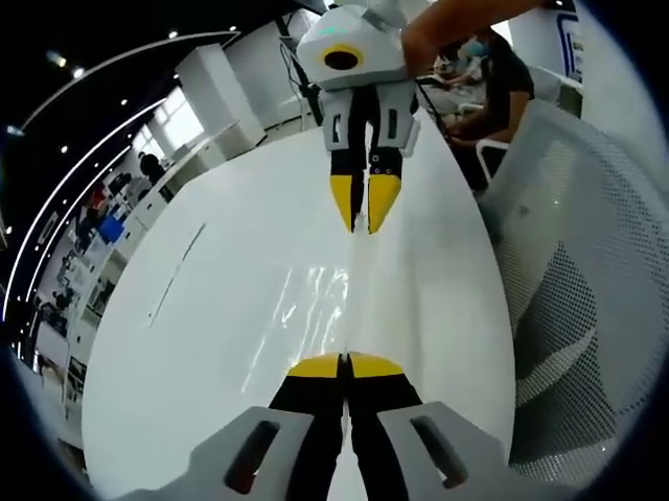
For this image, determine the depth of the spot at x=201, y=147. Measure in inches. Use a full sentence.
From where the picture was taken, the spot at x=201, y=147 is about 94.2 inches away.
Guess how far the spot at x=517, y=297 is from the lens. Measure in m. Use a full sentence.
From the viewpoint of this photo, the spot at x=517, y=297 is 0.175 metres away.
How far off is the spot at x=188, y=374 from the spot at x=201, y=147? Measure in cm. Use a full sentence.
distance from the spot at x=201, y=147 to the spot at x=188, y=374 is roughly 320.8 centimetres
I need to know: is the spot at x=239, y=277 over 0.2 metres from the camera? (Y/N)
Y.
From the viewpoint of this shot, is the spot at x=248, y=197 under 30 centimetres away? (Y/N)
N.
